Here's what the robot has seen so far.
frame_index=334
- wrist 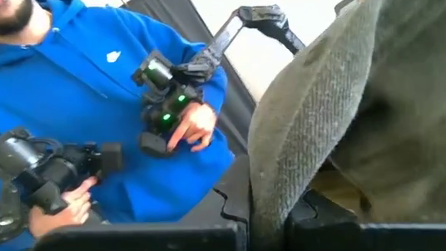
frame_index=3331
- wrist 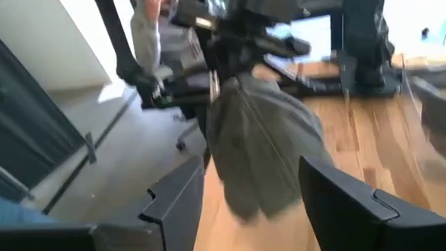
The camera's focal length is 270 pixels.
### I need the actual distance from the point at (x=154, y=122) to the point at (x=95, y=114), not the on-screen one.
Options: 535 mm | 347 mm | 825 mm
825 mm

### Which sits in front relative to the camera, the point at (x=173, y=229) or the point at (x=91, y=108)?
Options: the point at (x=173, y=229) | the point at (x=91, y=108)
the point at (x=173, y=229)

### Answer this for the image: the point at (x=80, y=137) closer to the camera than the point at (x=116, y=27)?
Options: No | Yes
No

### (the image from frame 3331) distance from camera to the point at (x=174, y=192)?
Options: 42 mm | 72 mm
72 mm

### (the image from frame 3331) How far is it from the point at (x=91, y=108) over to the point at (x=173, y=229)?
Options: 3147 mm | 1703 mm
3147 mm

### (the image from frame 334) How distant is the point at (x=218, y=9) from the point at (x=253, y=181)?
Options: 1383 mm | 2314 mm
2314 mm

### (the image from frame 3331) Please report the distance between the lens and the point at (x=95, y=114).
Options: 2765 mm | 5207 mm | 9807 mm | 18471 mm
2765 mm

